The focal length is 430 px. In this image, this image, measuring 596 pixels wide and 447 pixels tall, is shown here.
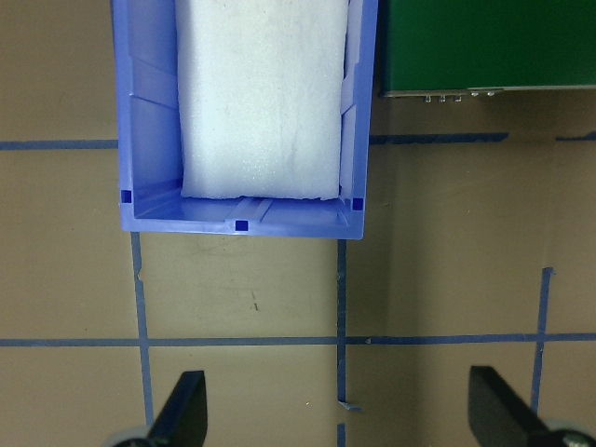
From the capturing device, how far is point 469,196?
1.613 feet

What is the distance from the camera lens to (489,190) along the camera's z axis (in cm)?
49.0

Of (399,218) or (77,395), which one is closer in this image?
(399,218)

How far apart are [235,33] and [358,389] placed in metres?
0.433

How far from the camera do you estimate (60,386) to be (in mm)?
540

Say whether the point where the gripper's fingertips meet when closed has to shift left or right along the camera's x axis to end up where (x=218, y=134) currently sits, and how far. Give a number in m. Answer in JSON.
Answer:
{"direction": "left", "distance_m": 0.098}

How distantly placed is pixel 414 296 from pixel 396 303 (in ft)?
0.077

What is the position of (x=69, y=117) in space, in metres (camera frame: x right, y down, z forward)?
(-0.260, -0.117, 0.480)

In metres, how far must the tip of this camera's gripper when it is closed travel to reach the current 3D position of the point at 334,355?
0.383

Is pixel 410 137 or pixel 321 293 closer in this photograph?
pixel 410 137

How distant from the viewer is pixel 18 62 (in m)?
0.470

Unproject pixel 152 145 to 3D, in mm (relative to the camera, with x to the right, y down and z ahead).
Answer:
(-135, -70, 389)

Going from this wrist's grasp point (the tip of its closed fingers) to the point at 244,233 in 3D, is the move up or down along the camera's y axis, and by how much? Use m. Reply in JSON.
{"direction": "up", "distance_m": 0.050}

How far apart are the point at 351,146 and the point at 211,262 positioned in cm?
23.1

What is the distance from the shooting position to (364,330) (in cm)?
52.2

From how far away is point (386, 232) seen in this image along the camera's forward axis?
1.639 ft

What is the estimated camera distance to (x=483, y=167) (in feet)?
1.592

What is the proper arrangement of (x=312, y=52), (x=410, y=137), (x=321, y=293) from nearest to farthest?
(x=312, y=52)
(x=410, y=137)
(x=321, y=293)

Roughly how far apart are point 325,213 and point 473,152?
19.6 centimetres

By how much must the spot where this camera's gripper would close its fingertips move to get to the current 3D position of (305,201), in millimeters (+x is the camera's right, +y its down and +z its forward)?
(-8, -81, 298)

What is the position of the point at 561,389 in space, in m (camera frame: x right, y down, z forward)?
(0.323, 0.208, 0.535)

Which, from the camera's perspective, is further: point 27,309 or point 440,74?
point 27,309

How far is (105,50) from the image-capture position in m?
0.466

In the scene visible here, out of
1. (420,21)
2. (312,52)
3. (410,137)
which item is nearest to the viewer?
(420,21)

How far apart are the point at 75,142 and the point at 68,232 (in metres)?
0.105

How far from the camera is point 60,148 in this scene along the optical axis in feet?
1.594

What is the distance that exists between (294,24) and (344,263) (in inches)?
10.35
